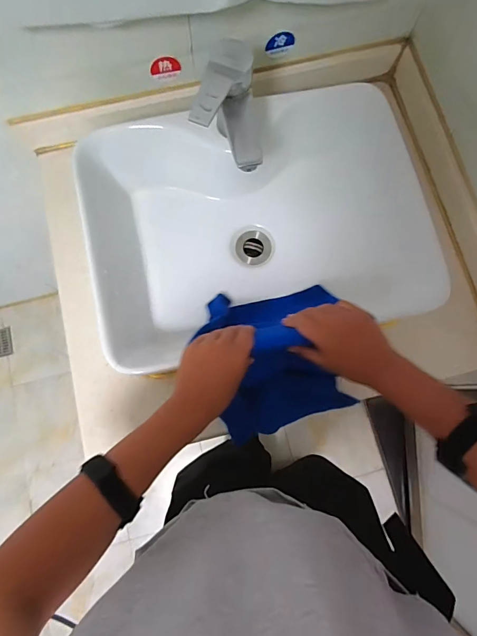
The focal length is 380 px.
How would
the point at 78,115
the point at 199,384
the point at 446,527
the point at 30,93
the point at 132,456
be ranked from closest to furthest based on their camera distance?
the point at 132,456, the point at 199,384, the point at 30,93, the point at 78,115, the point at 446,527

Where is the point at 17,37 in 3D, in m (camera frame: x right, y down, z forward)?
(-0.289, -0.367, 0.494)

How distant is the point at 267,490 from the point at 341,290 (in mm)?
319

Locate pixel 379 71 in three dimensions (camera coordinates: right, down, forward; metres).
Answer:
(0.276, -0.483, 0.741)

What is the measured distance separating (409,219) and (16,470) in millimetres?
1449

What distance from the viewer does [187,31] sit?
22.15 inches

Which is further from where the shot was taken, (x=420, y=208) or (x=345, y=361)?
(x=420, y=208)

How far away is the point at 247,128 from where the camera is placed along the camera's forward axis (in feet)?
1.547

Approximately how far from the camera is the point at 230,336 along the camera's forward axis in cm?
48.6

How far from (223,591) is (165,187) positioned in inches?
20.73

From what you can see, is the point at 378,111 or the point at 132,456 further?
the point at 378,111

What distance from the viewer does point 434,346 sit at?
2.254 feet

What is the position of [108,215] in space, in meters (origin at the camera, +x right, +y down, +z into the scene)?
(-0.190, -0.149, 0.551)

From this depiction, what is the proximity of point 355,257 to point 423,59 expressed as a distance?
39.8 cm

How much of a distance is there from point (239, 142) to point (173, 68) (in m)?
0.258

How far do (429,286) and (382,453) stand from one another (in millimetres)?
978

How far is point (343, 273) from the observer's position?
1.992 feet

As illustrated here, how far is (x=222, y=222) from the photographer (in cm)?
62.8

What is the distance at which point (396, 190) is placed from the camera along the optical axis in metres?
0.568

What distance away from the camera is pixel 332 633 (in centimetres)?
21.1

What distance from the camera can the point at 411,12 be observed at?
667 millimetres

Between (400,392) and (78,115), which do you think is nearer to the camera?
(400,392)

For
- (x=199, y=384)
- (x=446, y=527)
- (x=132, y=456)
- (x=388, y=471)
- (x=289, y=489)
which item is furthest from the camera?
(x=388, y=471)
